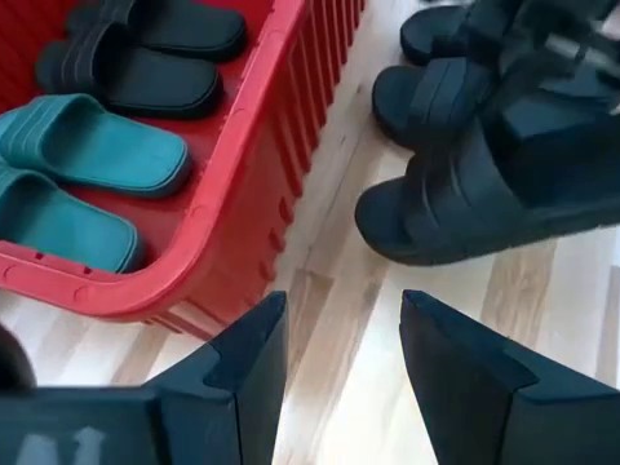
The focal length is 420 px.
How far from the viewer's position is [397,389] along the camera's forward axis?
34.3 cm

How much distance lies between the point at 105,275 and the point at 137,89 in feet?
1.20

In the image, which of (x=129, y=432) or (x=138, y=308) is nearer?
(x=129, y=432)

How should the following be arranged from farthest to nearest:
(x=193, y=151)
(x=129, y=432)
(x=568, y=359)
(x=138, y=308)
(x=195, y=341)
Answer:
(x=193, y=151) → (x=195, y=341) → (x=568, y=359) → (x=138, y=308) → (x=129, y=432)

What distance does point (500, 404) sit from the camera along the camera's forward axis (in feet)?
0.20

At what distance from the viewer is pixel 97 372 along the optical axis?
1.300 ft

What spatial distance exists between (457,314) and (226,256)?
20.9 cm

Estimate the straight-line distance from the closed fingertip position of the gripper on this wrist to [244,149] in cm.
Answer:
14.6

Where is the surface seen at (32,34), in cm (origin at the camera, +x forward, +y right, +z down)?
(53.3, -35.7, -25.5)

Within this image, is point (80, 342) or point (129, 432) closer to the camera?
point (129, 432)

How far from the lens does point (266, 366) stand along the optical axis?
74 millimetres

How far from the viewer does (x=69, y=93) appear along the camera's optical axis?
50.1 centimetres

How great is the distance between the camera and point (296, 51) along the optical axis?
0.31m

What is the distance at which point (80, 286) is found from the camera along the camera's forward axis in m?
0.20

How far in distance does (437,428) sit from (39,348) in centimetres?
45.9

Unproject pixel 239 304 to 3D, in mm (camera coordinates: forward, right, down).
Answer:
(333, -56, 57)

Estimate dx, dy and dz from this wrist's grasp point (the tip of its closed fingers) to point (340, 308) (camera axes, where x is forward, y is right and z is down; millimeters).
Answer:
(274, 18, 49)

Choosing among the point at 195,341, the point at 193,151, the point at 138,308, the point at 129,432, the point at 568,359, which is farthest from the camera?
the point at 193,151

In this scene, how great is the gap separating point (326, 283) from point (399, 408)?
12.6 cm

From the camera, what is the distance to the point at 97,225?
0.43m

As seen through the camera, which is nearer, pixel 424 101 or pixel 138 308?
pixel 138 308

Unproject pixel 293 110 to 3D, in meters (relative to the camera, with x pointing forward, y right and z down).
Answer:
(0.334, -0.013, -0.097)

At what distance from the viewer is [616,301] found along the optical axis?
1.121 ft

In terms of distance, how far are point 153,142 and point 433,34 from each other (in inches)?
13.38

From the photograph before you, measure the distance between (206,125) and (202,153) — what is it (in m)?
0.04

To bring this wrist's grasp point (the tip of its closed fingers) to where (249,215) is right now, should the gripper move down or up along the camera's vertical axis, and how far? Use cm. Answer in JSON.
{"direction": "up", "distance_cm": 3.3}

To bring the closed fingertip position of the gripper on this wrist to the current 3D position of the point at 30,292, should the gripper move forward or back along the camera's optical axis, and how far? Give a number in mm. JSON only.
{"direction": "forward", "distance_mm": 96}
